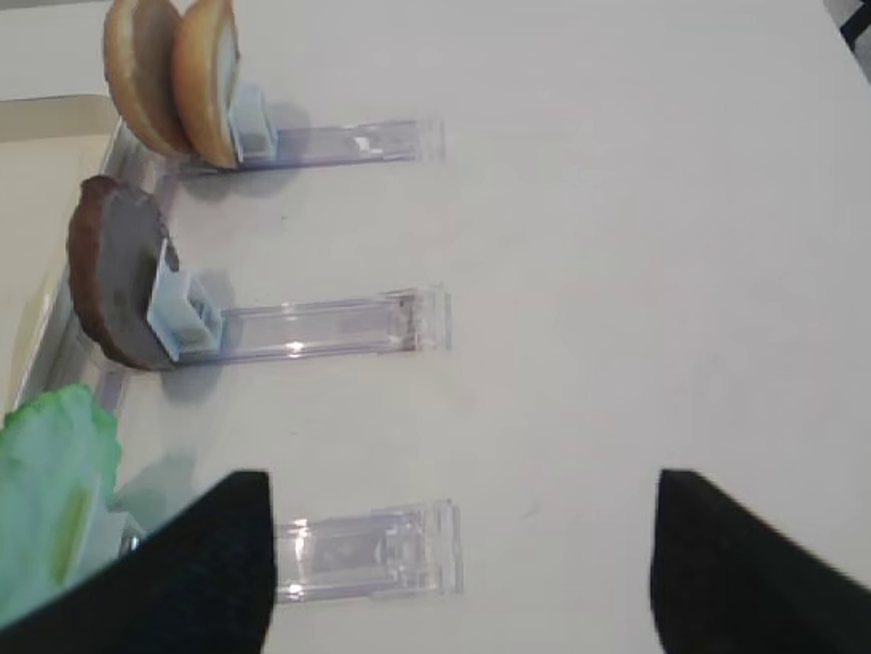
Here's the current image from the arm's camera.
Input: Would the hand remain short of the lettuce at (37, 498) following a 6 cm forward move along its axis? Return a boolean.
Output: true
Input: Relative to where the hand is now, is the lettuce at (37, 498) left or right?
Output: I'd say left.
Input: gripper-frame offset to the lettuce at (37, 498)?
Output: Move 15.1 cm left, 8.1 cm down and 13.9 cm forward.
